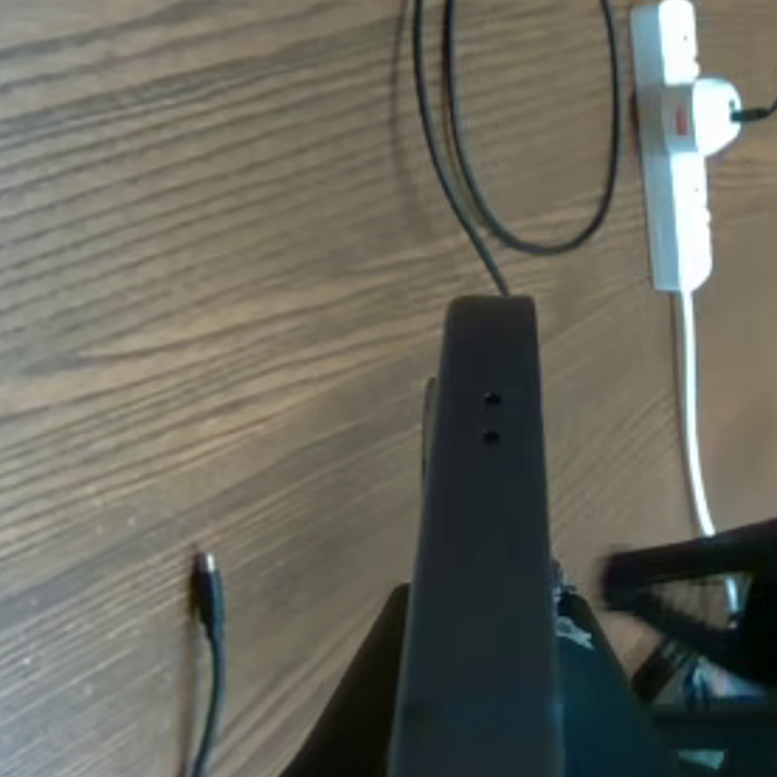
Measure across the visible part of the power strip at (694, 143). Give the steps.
True span ≈ 5.8 cm
Endpoints: (642, 147), (726, 141)
Span in the image = sqrt((726 - 642)^2 + (147 - 141)^2) = 84 px
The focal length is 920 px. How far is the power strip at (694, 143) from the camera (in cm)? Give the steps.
Depth = focal length * true span / span in the image = 920 * 5.8 / 84 = 63.5 cm
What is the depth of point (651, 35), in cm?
62.2
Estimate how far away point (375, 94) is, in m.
0.43
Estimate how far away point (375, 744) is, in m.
0.06
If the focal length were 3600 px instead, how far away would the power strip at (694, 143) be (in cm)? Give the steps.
Depth = focal length * true span / span in the image = 3600 * 5.8 / 84 = 248.6 cm
